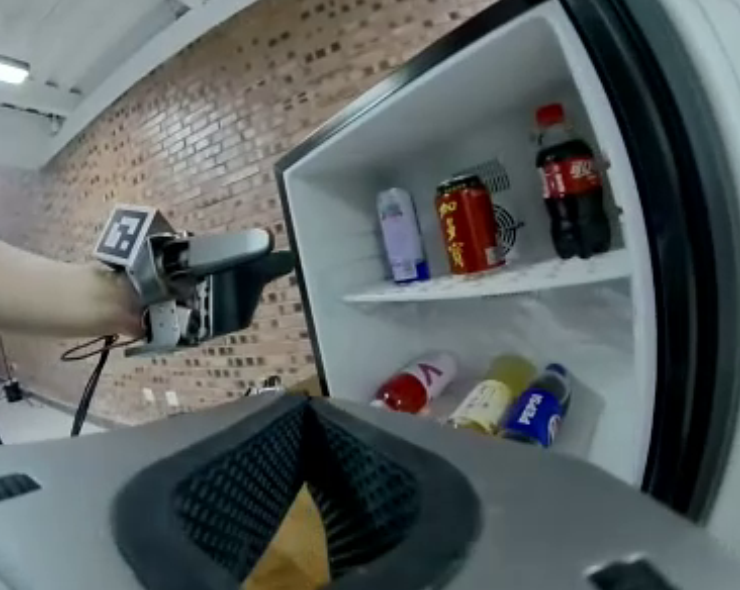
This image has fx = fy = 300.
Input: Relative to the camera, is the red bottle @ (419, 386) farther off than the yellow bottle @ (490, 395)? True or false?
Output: True.
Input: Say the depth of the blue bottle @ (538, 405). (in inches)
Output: 13.6
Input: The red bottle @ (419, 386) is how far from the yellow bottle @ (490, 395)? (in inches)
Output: 5.0
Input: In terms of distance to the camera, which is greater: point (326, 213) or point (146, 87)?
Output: point (146, 87)
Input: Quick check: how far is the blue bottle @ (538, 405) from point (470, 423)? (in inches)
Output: 3.2
